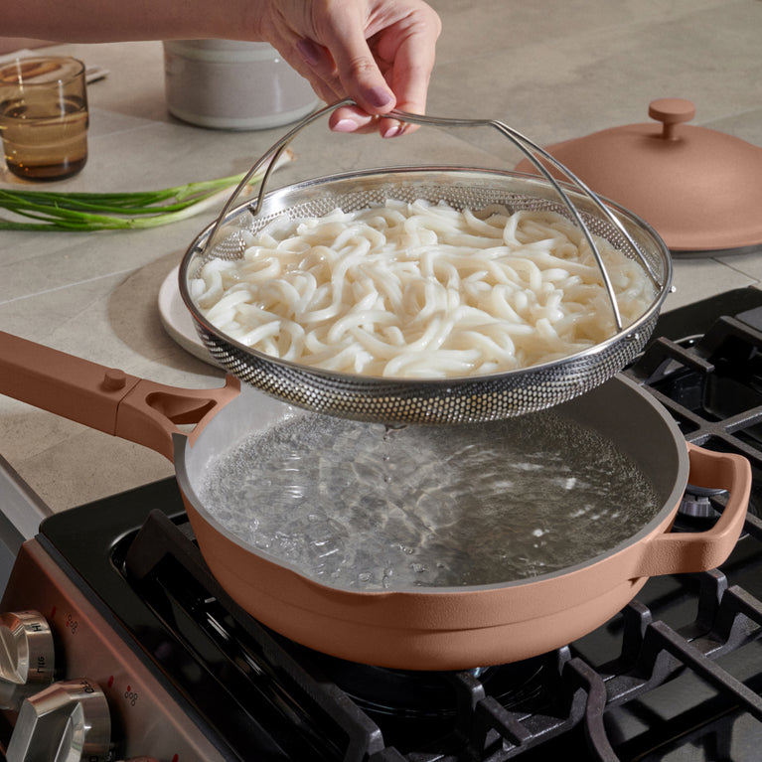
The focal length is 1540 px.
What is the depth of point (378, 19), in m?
1.035
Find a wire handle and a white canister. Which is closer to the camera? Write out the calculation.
Wire handle: pixel (455, 122), depth ≈ 73.9 cm
White canister: pixel (233, 85), depth ≈ 141.6 cm
Compare the depths: 73.9 < 141.6
Closer: wire handle
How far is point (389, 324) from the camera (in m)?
0.790
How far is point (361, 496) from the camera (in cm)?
81.9
